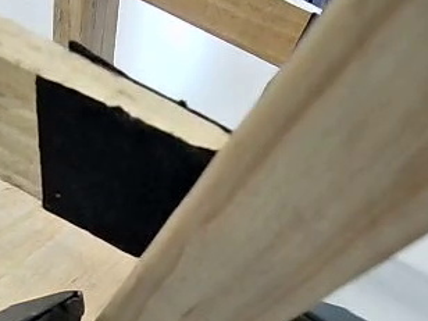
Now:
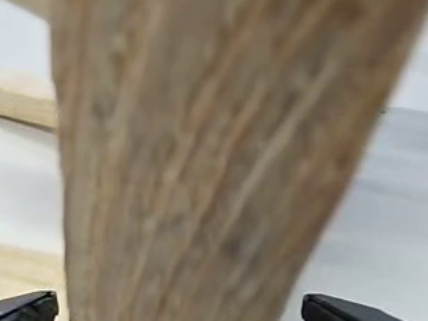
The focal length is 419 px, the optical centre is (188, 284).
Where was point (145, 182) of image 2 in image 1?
moved
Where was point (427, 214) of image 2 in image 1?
out of view
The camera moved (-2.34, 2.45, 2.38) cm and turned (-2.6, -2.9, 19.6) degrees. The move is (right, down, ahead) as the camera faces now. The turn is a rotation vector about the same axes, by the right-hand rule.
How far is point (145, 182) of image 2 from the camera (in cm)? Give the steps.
Same point in image 1: it moved, so can't triangulate
Estimated depth ≈ 6.1 cm
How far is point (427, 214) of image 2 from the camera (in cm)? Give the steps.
Same point in image 1: out of view, so can't triangulate
Estimated depth ≈ 24.5 cm
